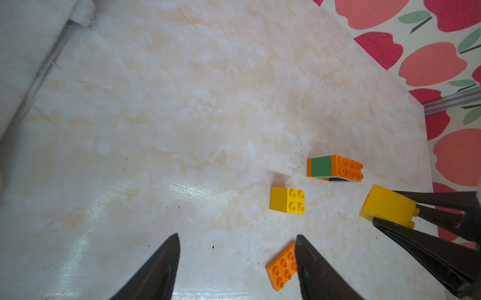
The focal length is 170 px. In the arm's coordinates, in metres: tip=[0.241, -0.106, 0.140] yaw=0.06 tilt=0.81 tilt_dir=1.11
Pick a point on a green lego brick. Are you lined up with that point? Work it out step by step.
Green lego brick: at (321, 171)
Where the gripper would land if lowered straight down: (189, 211)
Offset right in the picture ~ 0.209 m
Offset up in the picture ~ 0.051 m
Picture right, in the arm's axes = (cos(yaw), sin(yaw)) = (cos(0.06), sin(0.06)) = (0.998, 0.060)
Picture up, in the arm's axes = (-sin(yaw), cos(yaw)) = (-0.060, 0.998)
Move = offset right * picture right + offset up * picture up = 0.209 * (0.998, 0.060) + 0.051 * (-0.060, 0.998) = (0.206, 0.063) m
Target = tip + move = (0.241, -0.106) + (0.206, 0.063) = (0.447, -0.043) m
Length of the move = sqrt(0.206**2 + 0.063**2) = 0.215 m
Lined up (within 0.02 m)? 0.215 >= 0.02, so no
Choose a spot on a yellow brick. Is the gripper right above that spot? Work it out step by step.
Yellow brick: at (286, 198)
Where the gripper would land if lowered straight down: (189, 211)
Offset right in the picture ~ 0.125 m
Offset up in the picture ~ 0.013 m
Picture right, in the arm's axes = (cos(yaw), sin(yaw)) = (cos(0.06), sin(0.06)) = (0.998, 0.060)
Picture up, in the arm's axes = (-sin(yaw), cos(yaw)) = (-0.060, 0.998)
Move = offset right * picture right + offset up * picture up = 0.125 * (0.998, 0.060) + 0.013 * (-0.060, 0.998) = (0.124, 0.020) m
Target = tip + move = (0.241, -0.106) + (0.124, 0.020) = (0.365, -0.086) m
Length of the move = sqrt(0.124**2 + 0.020**2) = 0.126 m
Lined up (within 0.02 m)? 0.126 >= 0.02, so no
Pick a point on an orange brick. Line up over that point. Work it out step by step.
Orange brick: at (281, 269)
Where the gripper would land if lowered straight down: (189, 211)
Offset right in the picture ~ 0.130 m
Offset up in the picture ~ -0.080 m
Picture right, in the arm's axes = (cos(yaw), sin(yaw)) = (cos(0.06), sin(0.06)) = (0.998, 0.060)
Picture up, in the arm's axes = (-sin(yaw), cos(yaw)) = (-0.060, 0.998)
Move = offset right * picture right + offset up * picture up = 0.130 * (0.998, 0.060) + (-0.080) * (-0.060, 0.998) = (0.135, -0.072) m
Target = tip + move = (0.241, -0.106) + (0.135, -0.072) = (0.376, -0.178) m
Length of the move = sqrt(0.135**2 + (-0.072)**2) = 0.153 m
Lined up to begin with (within 0.02 m)? 0.153 >= 0.02, so no
